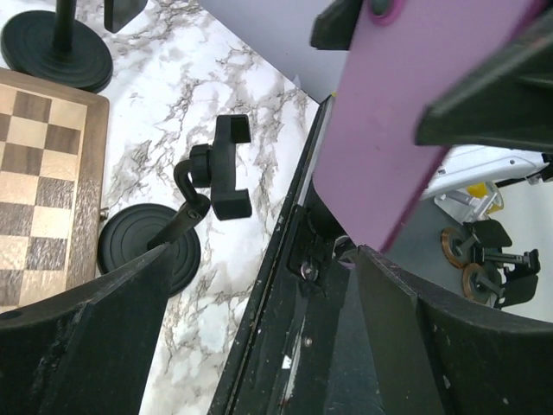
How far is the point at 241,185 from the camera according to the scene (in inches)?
19.34

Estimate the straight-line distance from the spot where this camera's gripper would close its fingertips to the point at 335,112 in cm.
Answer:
8.9

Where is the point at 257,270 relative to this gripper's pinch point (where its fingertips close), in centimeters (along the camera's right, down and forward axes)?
(-2.2, 6.0, 30.9)

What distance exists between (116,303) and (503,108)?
0.453ft

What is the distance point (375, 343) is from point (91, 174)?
0.341 m

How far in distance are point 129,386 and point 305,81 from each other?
0.677 metres

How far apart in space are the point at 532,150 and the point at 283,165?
0.439 meters

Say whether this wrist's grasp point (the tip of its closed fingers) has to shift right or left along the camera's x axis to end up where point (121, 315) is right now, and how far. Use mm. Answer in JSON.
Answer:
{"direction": "left", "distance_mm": 41}

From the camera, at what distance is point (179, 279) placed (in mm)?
382

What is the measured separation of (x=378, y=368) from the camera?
0.117 metres

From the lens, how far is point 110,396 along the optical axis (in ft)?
0.308

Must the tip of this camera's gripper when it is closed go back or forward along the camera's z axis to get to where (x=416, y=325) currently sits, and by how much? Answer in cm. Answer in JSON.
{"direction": "back", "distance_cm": 6.4}

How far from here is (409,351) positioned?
0.292ft

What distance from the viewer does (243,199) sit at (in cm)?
20.7

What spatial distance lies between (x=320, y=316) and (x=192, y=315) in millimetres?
190

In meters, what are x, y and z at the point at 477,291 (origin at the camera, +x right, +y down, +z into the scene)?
(0.420, 0.170, 0.710)

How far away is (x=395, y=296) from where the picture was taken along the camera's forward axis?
0.099 metres

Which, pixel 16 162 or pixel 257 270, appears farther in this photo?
pixel 257 270

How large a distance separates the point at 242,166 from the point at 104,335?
426mm

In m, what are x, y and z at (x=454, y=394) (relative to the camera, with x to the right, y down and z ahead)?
(0.036, 0.037, 0.068)

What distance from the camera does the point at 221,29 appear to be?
23.12 inches

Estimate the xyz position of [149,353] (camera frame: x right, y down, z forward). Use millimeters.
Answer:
(-47, 51, 122)

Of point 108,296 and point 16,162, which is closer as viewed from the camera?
point 108,296

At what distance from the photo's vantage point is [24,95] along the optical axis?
344mm

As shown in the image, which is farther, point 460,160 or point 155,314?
point 460,160

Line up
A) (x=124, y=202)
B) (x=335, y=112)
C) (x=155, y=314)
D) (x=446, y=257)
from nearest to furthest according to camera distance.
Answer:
(x=155, y=314) → (x=335, y=112) → (x=124, y=202) → (x=446, y=257)

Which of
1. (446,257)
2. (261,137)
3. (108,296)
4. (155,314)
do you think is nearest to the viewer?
(108,296)
